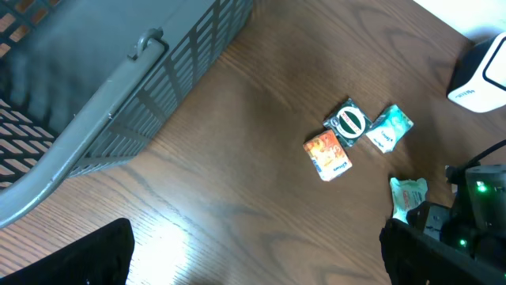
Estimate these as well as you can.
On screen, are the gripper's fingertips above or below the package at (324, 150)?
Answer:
The gripper's fingertips appear below the package at (324, 150) in the photo.
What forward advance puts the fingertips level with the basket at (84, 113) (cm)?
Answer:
9 centimeters in the pointing direction.
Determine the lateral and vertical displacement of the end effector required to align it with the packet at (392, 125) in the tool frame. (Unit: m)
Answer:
The sideways and vertical offset from the gripper's axis to the packet at (392, 125) is 0.24 meters to the right and 0.10 meters down.
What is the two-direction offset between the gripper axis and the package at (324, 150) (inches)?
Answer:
You'd move 5 inches to the right and 5 inches down.
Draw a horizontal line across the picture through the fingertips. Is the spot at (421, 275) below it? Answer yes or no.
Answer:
Yes.
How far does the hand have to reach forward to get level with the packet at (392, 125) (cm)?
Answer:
It's 35 centimeters.
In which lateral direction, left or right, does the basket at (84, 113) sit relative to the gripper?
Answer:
Hmm, left.
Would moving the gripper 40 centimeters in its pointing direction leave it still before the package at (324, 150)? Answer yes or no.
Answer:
no
